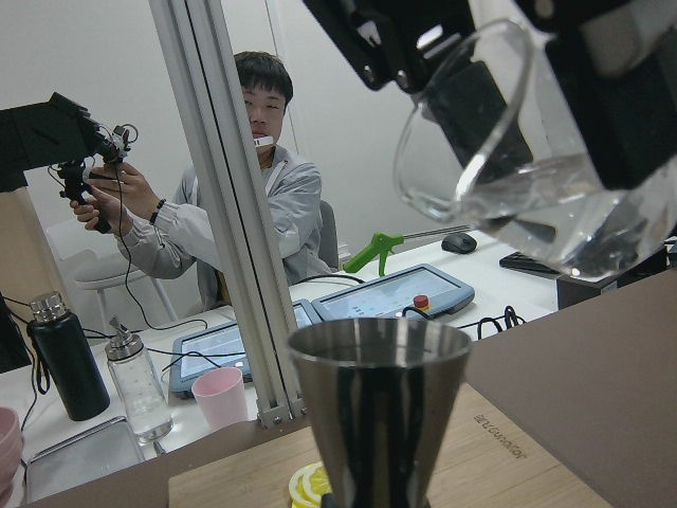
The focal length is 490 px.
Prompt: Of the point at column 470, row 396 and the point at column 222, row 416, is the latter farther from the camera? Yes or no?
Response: yes

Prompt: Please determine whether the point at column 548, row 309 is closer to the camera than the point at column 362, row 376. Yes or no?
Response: no

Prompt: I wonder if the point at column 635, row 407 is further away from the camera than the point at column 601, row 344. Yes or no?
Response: no

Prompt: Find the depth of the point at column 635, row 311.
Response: 0.655 meters

